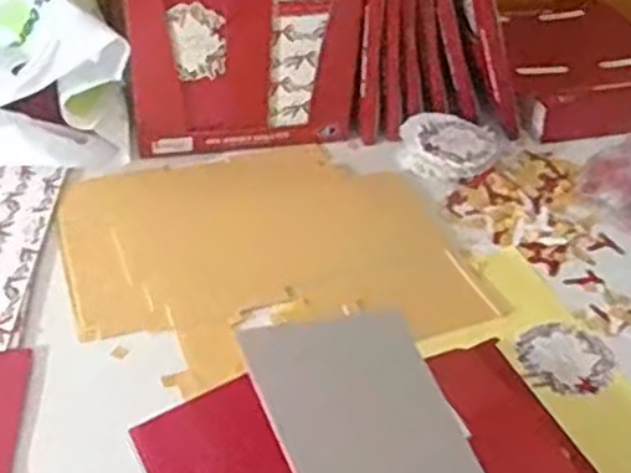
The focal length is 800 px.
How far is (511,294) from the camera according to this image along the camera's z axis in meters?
0.645

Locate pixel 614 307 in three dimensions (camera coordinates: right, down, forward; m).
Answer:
(0.235, 0.056, 0.645)

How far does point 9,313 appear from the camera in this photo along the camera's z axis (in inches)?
23.08

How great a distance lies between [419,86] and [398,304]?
0.826 ft

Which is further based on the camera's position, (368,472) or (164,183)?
(164,183)

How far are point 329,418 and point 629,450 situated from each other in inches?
10.26

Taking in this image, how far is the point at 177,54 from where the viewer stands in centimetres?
68.9

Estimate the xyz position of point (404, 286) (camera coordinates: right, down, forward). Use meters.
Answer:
(0.070, 0.039, 0.643)

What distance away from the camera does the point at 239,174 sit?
71.6 cm

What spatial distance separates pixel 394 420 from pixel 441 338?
224 mm

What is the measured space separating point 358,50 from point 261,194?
0.164 metres

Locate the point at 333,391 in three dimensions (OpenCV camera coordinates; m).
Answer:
(0.008, 0.075, 0.387)

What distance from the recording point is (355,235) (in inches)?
26.57

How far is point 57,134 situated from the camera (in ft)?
2.312

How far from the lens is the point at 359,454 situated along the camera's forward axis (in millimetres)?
381

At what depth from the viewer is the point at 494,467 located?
50.3cm

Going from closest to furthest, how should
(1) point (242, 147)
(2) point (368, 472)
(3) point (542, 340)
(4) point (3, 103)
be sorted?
(2) point (368, 472), (3) point (542, 340), (4) point (3, 103), (1) point (242, 147)

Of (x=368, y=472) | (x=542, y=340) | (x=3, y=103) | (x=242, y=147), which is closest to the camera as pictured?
(x=368, y=472)

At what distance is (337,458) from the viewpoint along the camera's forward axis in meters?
0.377

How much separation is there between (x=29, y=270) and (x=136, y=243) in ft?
0.280

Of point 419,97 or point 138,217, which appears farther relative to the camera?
point 419,97

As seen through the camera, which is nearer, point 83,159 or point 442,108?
point 83,159

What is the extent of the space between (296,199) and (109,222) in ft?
0.522
